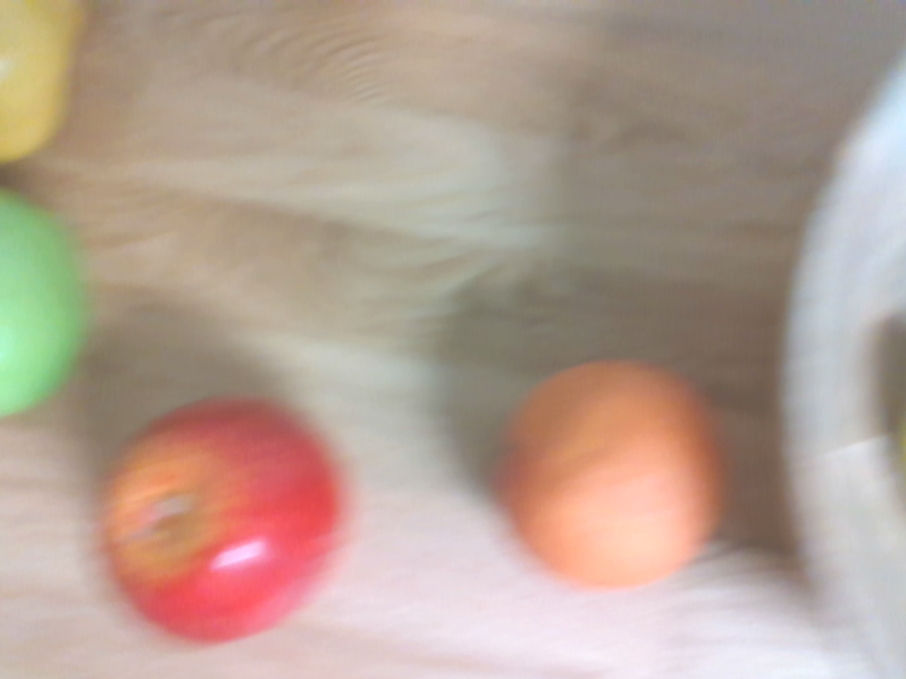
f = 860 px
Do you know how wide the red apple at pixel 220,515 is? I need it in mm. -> It's about 72 millimeters across.
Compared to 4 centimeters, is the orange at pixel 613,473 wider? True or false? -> True
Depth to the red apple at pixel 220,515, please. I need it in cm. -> Around 26.1 centimeters.
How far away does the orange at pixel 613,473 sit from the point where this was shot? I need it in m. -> Looks like 0.269 meters.
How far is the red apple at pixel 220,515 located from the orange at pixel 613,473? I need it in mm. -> Around 122 millimeters, point to point.
